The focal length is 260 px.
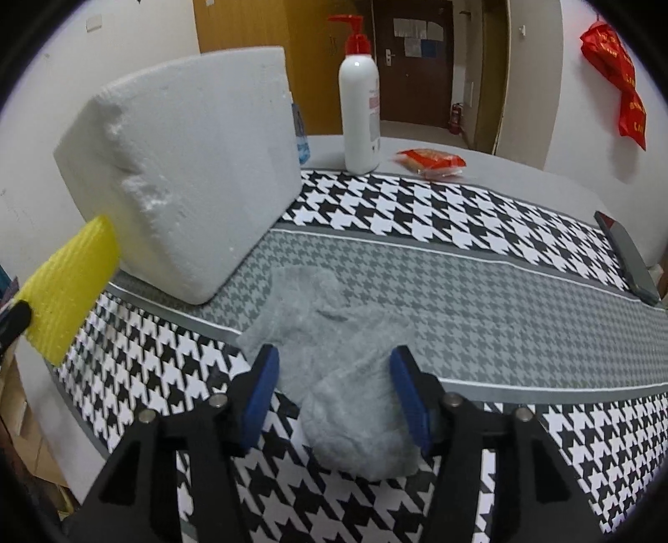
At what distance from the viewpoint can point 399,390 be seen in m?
0.102

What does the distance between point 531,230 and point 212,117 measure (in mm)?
294

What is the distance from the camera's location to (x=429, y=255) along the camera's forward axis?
189 mm

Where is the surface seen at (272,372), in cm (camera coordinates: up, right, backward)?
(-4.0, -2.8, -11.1)

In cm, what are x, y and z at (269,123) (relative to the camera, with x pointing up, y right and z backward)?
(13.2, -5.3, -17.6)

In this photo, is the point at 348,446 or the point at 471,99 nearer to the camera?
the point at 348,446

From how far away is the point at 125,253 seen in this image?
160 mm

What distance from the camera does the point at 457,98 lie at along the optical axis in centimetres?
246.2

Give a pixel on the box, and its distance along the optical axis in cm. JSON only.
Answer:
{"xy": [188, 176], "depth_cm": 12.3}

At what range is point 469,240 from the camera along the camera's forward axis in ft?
0.646

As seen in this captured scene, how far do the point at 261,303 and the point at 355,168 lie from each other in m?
0.198

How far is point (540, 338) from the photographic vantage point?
13.0 centimetres

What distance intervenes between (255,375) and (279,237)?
0.479 feet

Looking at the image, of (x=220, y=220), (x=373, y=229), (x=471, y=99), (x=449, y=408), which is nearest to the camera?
(x=449, y=408)

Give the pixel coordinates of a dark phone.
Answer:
[626,255]

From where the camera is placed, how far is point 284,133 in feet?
0.651

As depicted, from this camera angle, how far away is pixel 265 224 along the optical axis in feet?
0.704

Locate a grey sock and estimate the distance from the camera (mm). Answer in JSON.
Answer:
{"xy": [334, 355], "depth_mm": 136}

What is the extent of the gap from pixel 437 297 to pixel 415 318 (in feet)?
0.079

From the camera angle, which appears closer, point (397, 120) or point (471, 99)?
point (471, 99)

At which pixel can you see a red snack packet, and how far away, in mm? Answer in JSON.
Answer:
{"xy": [432, 161], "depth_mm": 259}
